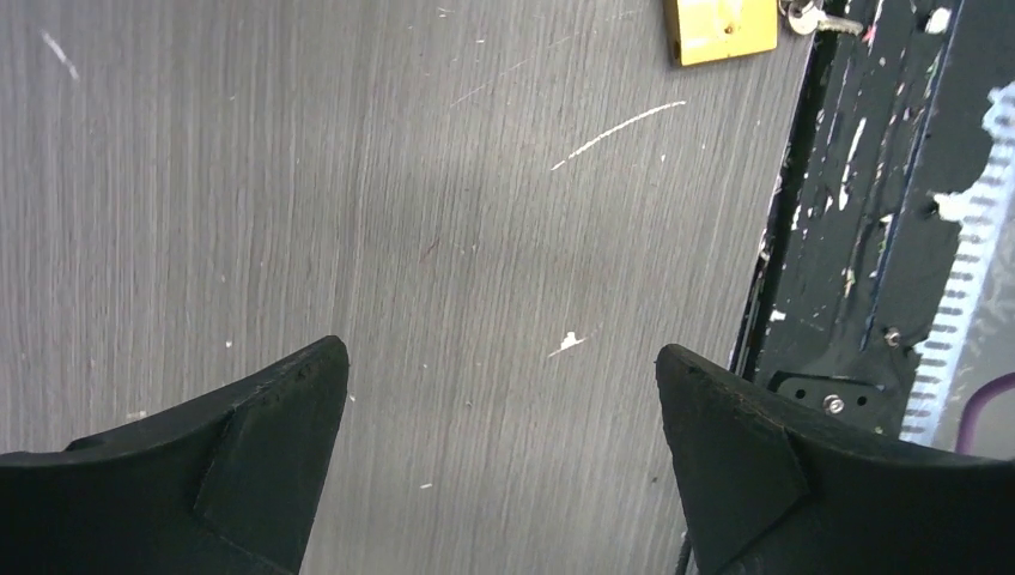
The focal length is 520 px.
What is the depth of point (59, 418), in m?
0.283
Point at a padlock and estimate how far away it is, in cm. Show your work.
Pixel: (721, 29)
Edges: (668, 32), (778, 32)
Span in pixels = 778 − 668 = 110 px
Actual span ≈ 5.5 cm
Distance = focal length × actual span / span in pixels = 520 × 5.5 / 110 = 26.0 cm
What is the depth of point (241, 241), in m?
0.271
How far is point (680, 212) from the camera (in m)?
0.287
